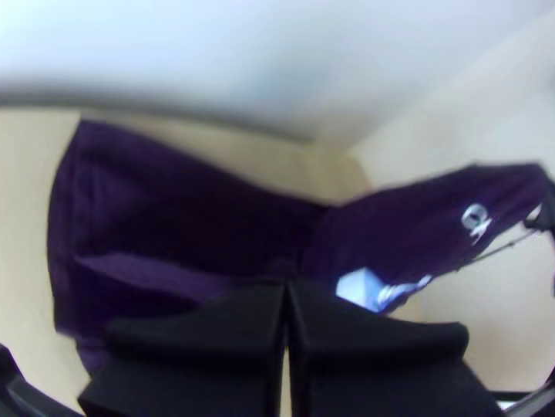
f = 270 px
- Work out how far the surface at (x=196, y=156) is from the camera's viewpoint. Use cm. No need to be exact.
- About 40 centimeters from the camera.
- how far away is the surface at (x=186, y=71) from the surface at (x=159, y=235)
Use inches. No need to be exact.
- Roughly 16 inches in a straight line.
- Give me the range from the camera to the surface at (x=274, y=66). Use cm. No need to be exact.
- Somewhere near 58 centimeters.
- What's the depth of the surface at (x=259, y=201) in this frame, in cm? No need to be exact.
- Maybe 42 centimeters.
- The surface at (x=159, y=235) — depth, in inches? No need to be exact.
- That's 12 inches.
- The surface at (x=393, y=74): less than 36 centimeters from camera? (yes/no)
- No.
